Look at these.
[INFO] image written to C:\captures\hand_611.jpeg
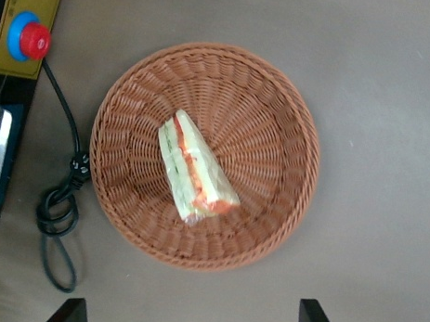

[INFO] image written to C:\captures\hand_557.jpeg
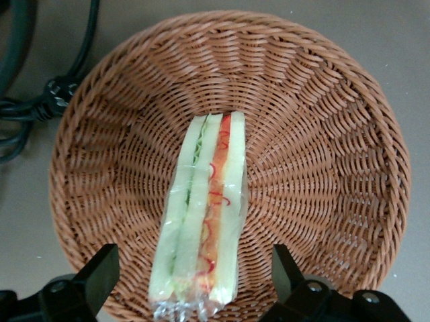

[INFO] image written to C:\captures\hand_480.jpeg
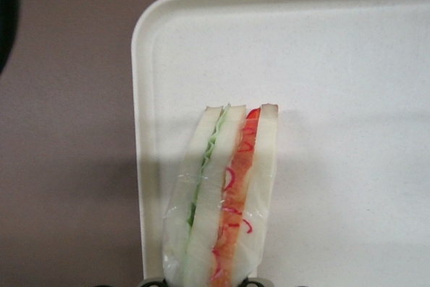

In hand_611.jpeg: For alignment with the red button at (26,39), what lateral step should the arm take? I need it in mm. The left-right offset of the red button at (26,39) with respect to the end effector is 215 mm to the left.
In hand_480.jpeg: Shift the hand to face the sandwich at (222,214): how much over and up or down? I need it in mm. The gripper is lined up with the sandwich at (222,214) once it moves 7 mm to the right and 39 mm up.
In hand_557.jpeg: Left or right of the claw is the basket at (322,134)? For alignment with the basket at (322,134), the direction of travel is right.
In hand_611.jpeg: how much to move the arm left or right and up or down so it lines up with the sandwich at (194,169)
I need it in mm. To aim the arm at the sandwich at (194,169), jog it 19 mm to the left and 32 mm up.
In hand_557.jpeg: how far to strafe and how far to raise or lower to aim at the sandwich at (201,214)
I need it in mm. For a straight-on approach to the sandwich at (201,214), shift the end effector 3 mm to the right and 19 mm up.
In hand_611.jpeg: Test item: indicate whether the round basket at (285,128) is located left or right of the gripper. Relative to the end effector, the round basket at (285,128) falls on the right.
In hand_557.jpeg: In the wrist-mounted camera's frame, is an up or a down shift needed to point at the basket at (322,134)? In the gripper's camera frame, the direction toward the basket at (322,134) is up.
